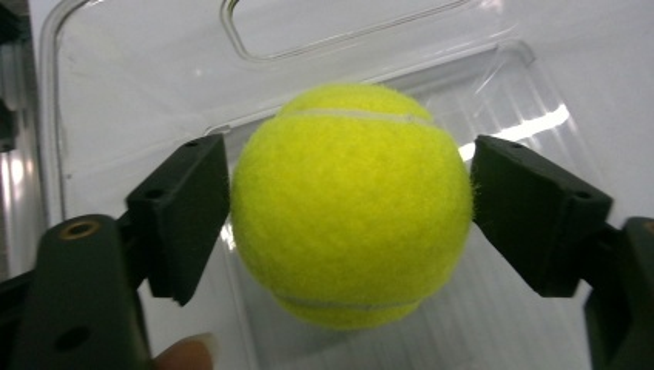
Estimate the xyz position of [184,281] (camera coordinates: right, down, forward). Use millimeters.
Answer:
(-31, 21, 74)

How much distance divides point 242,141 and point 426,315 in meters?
0.100

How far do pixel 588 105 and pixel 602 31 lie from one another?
38mm

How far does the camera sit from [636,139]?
13.2 centimetres

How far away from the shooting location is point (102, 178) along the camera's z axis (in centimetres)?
14.6

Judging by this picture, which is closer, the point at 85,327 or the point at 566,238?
the point at 85,327

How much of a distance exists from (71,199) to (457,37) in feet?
0.607

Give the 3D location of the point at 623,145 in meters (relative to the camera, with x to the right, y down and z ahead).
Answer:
(0.118, -0.016, 0.132)

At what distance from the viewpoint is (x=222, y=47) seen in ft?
0.516

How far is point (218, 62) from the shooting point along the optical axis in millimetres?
156

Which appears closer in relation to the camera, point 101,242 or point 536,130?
point 101,242

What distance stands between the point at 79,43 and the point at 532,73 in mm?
215

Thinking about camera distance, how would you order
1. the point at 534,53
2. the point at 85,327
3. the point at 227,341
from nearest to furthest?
1. the point at 85,327
2. the point at 227,341
3. the point at 534,53

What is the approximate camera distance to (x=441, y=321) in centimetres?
11.8

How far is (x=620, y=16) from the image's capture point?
0.482ft

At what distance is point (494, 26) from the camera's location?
0.490ft

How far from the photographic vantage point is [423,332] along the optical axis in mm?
117
